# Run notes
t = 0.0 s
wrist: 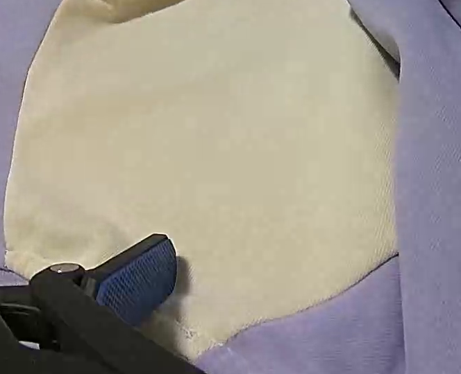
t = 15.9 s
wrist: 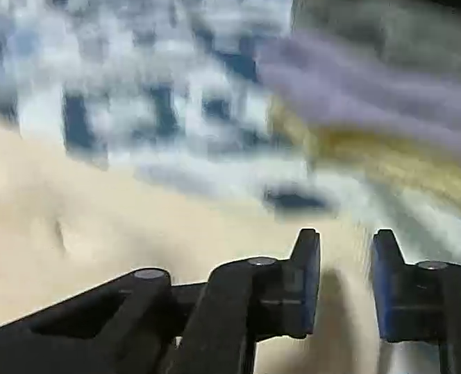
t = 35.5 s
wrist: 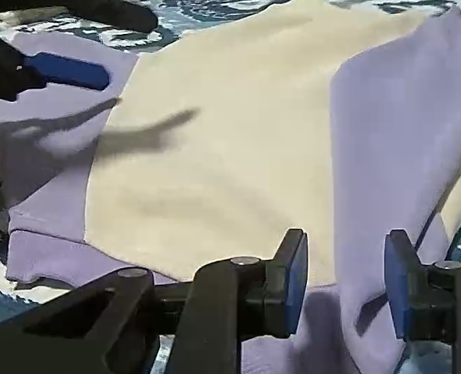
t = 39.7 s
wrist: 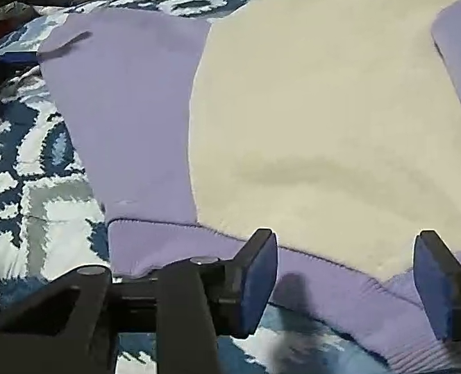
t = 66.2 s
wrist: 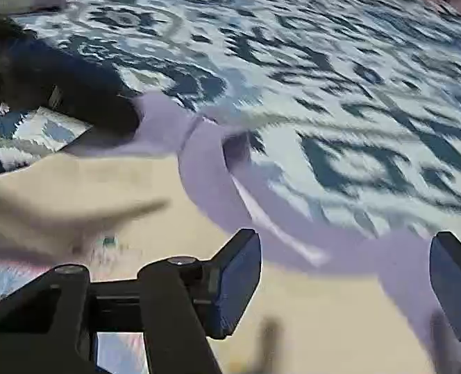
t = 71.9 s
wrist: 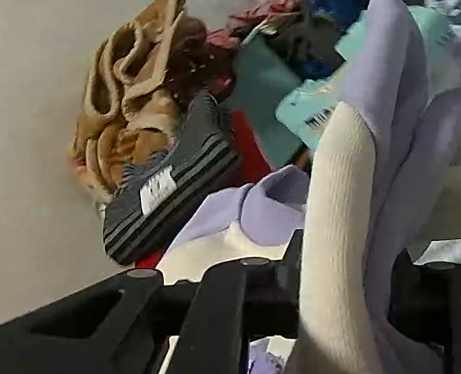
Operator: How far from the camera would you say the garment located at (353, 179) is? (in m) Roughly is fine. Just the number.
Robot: 0.09
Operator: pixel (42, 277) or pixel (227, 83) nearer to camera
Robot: pixel (227, 83)
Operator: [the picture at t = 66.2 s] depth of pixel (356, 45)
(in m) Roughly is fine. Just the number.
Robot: 0.66
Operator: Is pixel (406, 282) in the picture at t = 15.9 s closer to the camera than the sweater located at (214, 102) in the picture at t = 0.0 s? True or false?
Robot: True
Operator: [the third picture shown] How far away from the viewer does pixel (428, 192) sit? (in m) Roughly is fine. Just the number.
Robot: 0.20
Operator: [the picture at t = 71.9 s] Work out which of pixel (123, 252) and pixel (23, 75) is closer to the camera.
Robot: pixel (123, 252)
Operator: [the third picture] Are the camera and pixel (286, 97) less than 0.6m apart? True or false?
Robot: True
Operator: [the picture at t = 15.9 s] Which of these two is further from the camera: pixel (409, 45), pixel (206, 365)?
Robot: pixel (409, 45)
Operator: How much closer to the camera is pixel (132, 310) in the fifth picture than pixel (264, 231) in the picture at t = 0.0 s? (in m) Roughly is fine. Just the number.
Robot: 0.06
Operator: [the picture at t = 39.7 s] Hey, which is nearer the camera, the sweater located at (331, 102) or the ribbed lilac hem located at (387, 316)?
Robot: ribbed lilac hem
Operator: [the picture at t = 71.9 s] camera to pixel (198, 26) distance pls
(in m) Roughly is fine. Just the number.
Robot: 1.44
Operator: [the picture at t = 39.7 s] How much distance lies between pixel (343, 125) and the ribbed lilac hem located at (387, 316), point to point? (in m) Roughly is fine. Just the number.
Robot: 0.11
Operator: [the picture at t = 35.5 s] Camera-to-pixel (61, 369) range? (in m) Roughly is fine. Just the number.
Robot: 0.07
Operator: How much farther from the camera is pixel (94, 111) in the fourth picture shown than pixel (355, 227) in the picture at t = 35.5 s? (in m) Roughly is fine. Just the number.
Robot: 0.13
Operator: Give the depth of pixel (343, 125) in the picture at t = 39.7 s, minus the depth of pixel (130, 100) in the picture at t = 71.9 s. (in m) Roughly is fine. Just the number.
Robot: -1.07
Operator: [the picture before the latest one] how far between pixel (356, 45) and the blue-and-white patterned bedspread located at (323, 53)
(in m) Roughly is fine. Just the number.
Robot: 0.09
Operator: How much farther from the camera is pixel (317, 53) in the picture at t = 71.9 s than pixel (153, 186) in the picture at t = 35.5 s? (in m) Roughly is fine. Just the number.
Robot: 1.04
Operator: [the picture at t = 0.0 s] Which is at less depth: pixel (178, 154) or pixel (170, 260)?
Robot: pixel (170, 260)
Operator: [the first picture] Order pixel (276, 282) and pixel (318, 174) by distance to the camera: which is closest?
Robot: pixel (276, 282)
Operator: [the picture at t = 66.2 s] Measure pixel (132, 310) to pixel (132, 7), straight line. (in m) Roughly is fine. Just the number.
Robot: 0.64
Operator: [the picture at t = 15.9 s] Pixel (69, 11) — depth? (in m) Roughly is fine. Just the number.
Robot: 0.47
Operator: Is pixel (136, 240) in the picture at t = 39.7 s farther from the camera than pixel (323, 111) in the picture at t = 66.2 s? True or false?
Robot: False
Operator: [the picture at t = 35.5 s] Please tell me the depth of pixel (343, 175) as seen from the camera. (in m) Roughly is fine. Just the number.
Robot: 0.23
